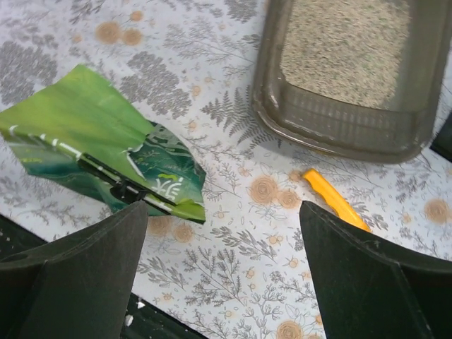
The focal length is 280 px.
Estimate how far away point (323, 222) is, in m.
0.115
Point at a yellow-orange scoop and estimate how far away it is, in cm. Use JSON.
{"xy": [335, 201], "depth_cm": 40.9}
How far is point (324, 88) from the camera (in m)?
0.444
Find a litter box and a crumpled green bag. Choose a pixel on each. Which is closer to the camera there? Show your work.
Litter box: at (318, 127), depth ≈ 36.7 cm
Crumpled green bag: at (92, 134), depth ≈ 28.4 cm
Compare the depths: 28.4 < 36.7
Closer to the camera: crumpled green bag
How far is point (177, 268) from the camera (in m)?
0.423
